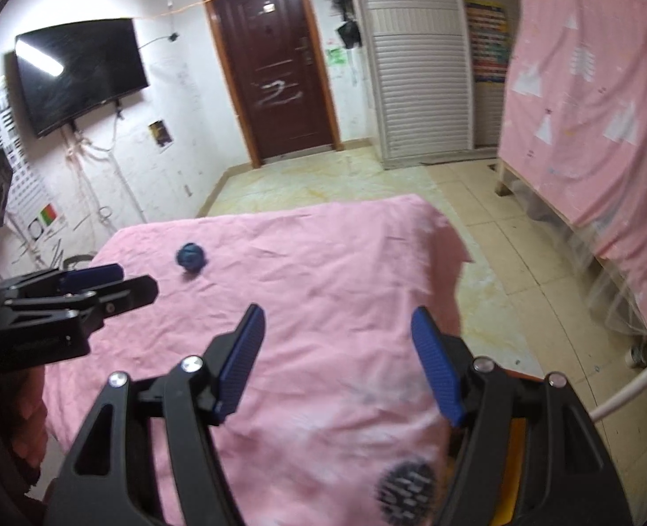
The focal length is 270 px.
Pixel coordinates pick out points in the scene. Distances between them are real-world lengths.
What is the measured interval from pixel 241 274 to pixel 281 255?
0.047 metres

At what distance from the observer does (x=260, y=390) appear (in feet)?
0.575

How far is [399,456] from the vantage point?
127 mm

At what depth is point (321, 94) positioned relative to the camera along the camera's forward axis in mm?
2094

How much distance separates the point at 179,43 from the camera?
153.9cm

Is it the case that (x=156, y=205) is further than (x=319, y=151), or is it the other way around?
(x=319, y=151)

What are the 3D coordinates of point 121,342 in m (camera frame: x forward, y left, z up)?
(0.239, 0.230, -0.094)

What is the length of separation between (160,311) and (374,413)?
246 millimetres

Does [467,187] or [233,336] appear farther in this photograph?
[467,187]

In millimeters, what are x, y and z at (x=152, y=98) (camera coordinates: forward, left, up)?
(1341, 1197, 1089)

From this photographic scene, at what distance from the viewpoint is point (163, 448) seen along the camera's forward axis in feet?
0.488

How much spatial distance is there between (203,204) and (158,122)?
78.6cm

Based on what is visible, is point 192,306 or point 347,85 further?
point 347,85

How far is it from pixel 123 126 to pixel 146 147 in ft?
0.785

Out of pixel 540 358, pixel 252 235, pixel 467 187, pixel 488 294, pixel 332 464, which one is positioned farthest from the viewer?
pixel 467 187

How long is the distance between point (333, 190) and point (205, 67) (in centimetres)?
168.1

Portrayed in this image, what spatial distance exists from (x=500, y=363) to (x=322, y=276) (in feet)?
2.976

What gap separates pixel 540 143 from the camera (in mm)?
912

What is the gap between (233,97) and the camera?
2.045 metres

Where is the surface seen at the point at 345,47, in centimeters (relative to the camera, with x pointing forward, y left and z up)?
(143.8, -13.2, 147.1)

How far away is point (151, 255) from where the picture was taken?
1.164 feet

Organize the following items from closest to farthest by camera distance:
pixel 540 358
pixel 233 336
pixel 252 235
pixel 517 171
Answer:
pixel 233 336, pixel 252 235, pixel 540 358, pixel 517 171

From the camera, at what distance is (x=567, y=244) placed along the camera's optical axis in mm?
881
